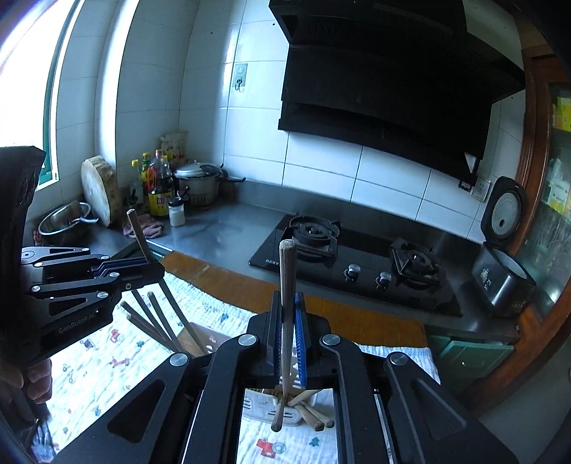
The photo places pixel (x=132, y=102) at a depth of 25.9 inches.
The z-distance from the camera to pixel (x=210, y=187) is 37.3 inches.
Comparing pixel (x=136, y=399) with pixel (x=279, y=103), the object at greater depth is pixel (x=279, y=103).
